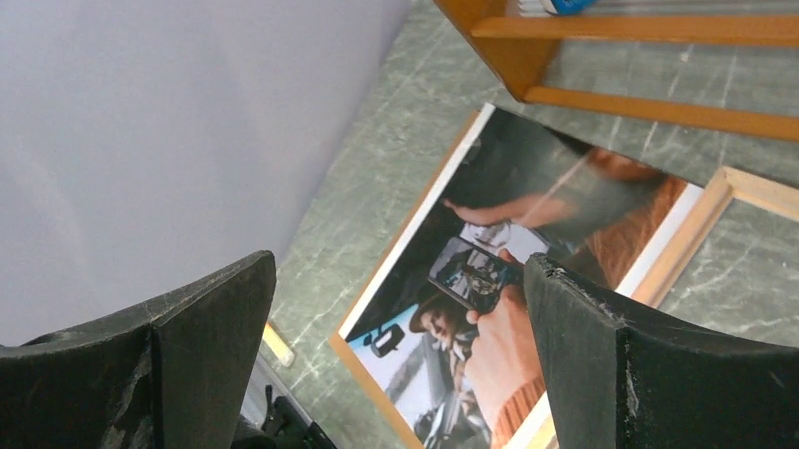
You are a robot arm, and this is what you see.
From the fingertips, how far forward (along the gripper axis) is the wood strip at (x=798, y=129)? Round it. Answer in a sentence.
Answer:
Along where the gripper points, the separation between its tips and the wood strip at (x=798, y=129) is 0.21 metres.
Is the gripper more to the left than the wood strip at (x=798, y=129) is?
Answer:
Yes
